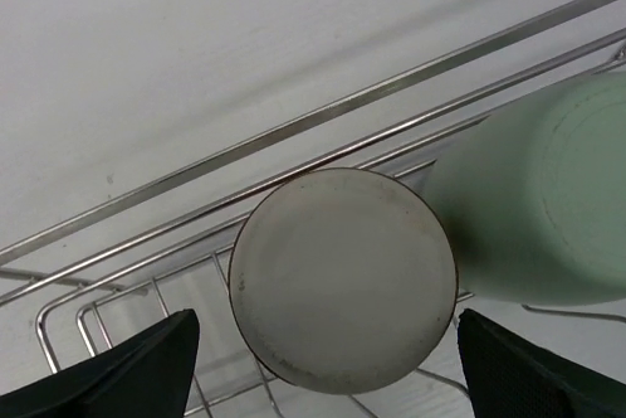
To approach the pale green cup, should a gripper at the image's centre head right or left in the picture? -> right
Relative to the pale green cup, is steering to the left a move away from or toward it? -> away from
